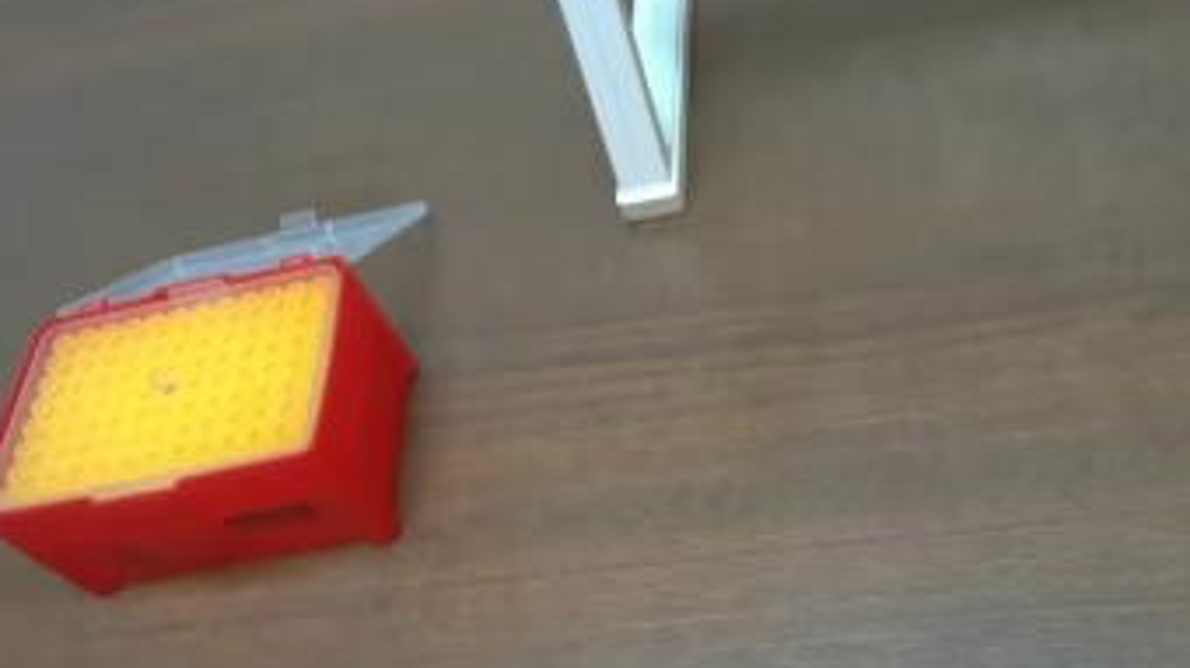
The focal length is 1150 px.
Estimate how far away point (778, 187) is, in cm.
45.9
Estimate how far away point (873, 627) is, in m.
0.34
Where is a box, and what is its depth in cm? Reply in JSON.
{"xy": [197, 424], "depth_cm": 37.2}
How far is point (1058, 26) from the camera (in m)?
0.48
